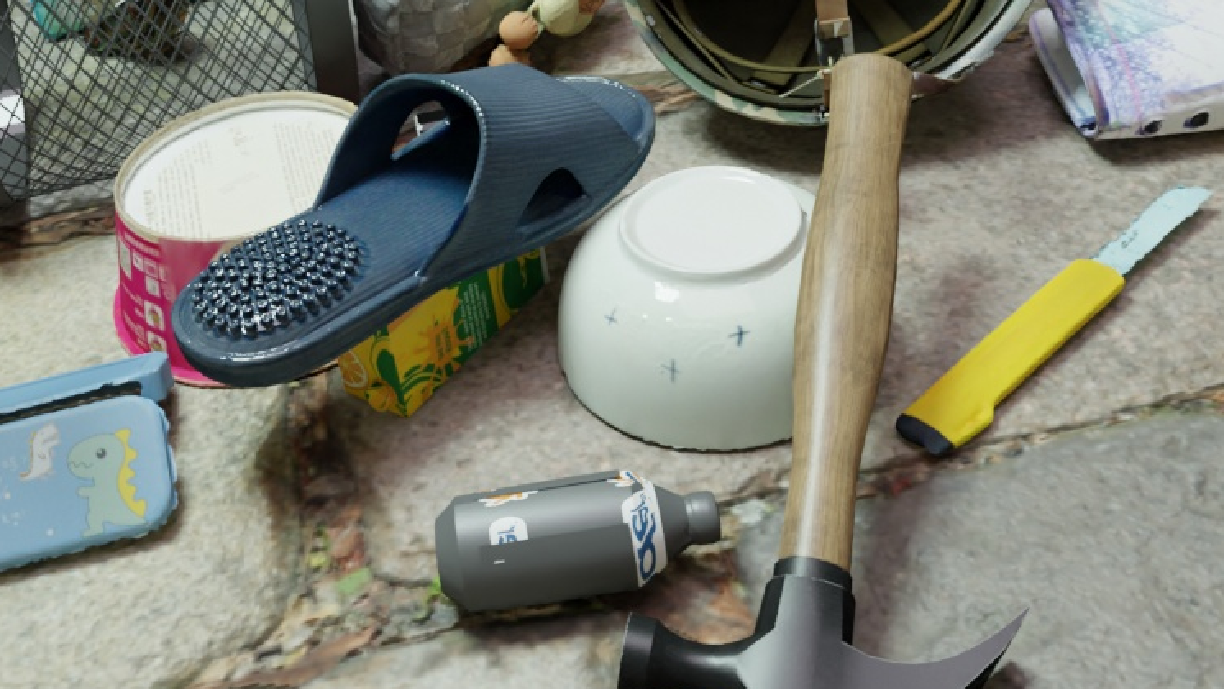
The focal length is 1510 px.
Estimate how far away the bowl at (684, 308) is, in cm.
69.4
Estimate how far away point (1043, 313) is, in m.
0.675
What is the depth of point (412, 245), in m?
0.646
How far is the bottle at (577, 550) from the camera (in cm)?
59.1
